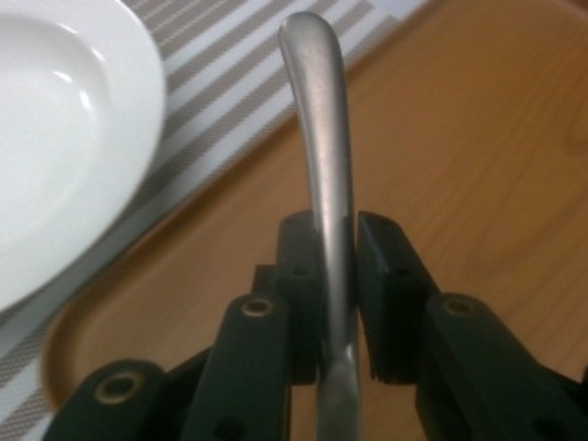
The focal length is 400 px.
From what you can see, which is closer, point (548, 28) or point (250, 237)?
point (250, 237)

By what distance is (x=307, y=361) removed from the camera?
0.079m

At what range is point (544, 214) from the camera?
204 millimetres

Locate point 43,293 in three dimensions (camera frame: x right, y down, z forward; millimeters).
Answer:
(-118, 34, 188)

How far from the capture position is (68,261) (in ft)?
0.525

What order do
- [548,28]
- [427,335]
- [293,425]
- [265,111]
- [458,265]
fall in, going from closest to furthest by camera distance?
[427,335] → [293,425] → [458,265] → [265,111] → [548,28]

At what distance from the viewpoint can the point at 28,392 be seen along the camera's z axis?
0.172 meters

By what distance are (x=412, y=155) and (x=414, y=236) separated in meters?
0.047

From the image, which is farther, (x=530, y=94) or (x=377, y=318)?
(x=530, y=94)

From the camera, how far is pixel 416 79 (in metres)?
0.237

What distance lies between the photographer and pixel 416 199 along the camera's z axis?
206 millimetres

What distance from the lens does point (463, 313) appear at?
69 millimetres

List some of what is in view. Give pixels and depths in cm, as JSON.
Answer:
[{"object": "metal utensil handle", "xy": [324, 138], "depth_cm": 9.8}]

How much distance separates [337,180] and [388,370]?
0.044 meters

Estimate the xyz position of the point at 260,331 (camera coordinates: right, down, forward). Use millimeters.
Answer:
(-6, 18, 65)

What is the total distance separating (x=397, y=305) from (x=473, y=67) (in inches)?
8.60

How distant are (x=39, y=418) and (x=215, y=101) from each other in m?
0.176

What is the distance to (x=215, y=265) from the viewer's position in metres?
0.191
